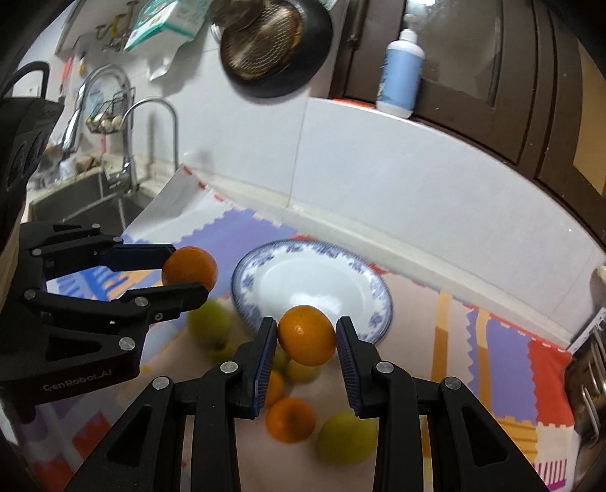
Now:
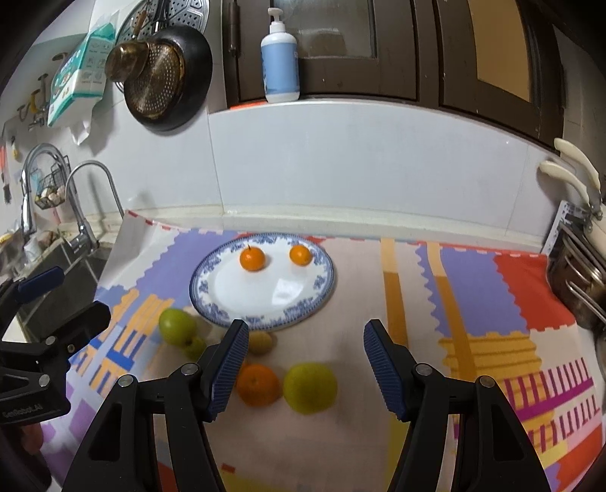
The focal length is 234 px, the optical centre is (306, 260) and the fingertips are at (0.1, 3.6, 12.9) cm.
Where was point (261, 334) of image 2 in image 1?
[306, 364]
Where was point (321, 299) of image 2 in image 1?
[376, 340]
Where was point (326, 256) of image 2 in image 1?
[387, 293]
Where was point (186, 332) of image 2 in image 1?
[219, 332]
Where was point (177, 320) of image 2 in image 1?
[211, 316]
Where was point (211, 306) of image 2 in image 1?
[253, 308]
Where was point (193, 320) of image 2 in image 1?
[229, 318]
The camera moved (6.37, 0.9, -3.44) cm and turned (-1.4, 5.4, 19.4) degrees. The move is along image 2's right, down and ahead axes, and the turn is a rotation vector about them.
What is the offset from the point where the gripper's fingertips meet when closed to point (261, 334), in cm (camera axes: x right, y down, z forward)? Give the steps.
Same point in image 1: (306, 364)
Lens distortion: too large to triangulate
Estimated depth ~ 24.8 cm
Right of the camera ~ -5.1 cm
Down from the camera ~ 8.3 cm
Offset = (right, down, depth) - fingertips = (-5.1, 8.3, 24.8) - (0.1, 3.6, 12.9) = (-5.2, 4.7, 11.9) cm
Between the fingers? no
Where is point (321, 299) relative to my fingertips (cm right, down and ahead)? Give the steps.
Same point in image 1: (376, 340)
Lens distortion: too large to triangulate
Estimated depth ~ 29.9 cm
Right of the camera = (x - centre x) * depth / focal length = (321 - 306) * 29.9 / 234 = 1.9 cm
Down from the camera = (y - centre y) * depth / focal length = (299 - 260) * 29.9 / 234 = 5.0 cm
Offset = (right, down, depth) - fingertips = (1.9, 5.0, 29.9) - (0.1, 3.6, 12.9) = (1.8, 1.4, 17.0) cm
Between the fingers? no
